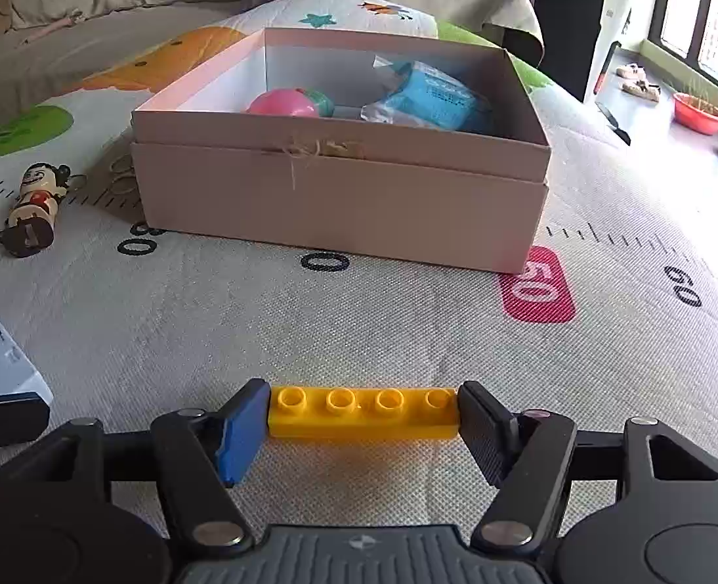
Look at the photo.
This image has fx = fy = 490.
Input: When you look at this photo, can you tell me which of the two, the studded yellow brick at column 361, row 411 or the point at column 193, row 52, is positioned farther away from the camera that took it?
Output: the point at column 193, row 52
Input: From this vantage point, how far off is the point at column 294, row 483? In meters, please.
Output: 0.151 m
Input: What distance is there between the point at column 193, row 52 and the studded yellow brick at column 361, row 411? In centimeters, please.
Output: 50.7 cm
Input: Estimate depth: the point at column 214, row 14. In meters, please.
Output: 1.055 m
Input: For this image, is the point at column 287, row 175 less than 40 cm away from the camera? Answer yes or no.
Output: yes
